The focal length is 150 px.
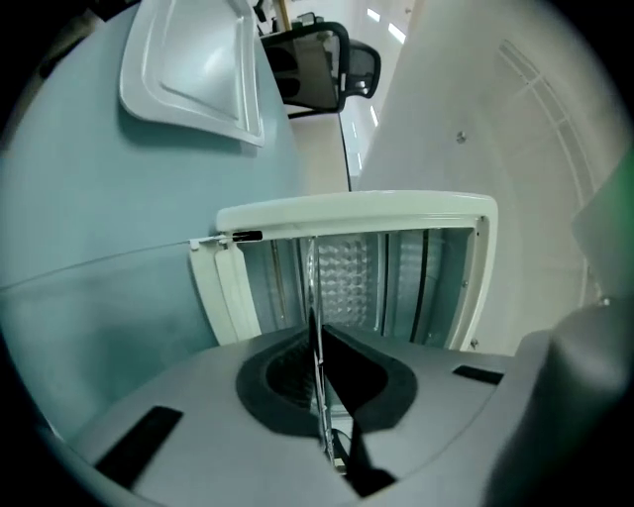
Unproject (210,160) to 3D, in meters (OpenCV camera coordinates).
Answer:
(-0.107, -0.091, 0.117)

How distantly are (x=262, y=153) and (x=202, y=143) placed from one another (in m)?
0.157

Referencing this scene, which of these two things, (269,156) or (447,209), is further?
(269,156)

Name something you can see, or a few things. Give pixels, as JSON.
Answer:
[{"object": "rack", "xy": [314, 288]}]

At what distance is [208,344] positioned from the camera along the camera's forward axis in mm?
98

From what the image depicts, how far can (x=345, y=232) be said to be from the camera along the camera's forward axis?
10.7 centimetres

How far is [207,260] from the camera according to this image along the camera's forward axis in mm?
92

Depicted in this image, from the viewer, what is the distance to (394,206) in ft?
0.304

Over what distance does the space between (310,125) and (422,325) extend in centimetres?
110.4

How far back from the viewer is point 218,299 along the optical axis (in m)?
0.099

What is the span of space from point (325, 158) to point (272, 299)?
0.826 m

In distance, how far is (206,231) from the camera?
0.382 feet

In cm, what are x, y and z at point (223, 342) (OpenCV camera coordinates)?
(-7.8, 7.3, 10.0)

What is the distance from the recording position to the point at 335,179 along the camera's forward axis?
0.769 metres

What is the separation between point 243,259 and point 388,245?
0.926ft

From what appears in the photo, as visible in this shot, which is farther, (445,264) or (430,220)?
(445,264)

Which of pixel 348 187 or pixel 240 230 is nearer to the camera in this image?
pixel 240 230

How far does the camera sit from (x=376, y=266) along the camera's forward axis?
1.177ft
